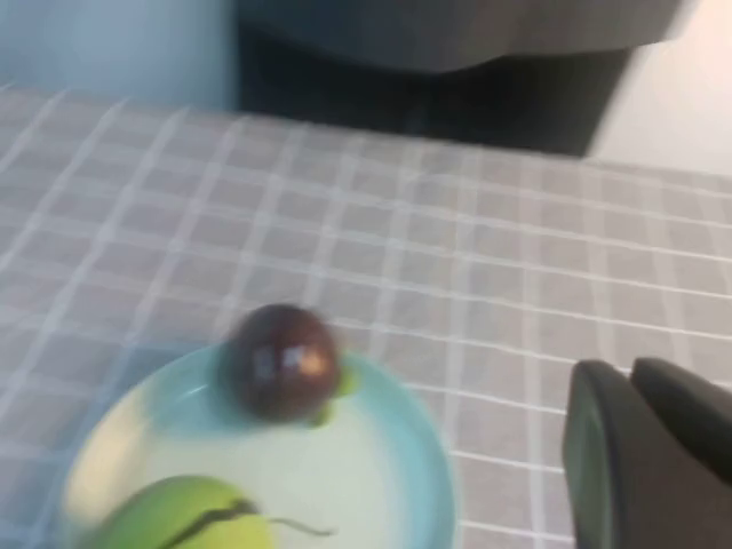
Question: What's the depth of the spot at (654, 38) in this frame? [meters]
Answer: ~0.587 meters

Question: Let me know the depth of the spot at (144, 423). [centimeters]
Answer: ~36.8 centimeters

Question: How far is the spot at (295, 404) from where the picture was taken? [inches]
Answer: ~13.8 inches

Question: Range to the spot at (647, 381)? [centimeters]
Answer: ~10.6 centimeters

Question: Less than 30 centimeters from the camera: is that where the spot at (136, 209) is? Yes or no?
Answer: no

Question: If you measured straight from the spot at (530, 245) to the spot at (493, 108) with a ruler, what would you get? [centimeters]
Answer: ~17.5 centimeters

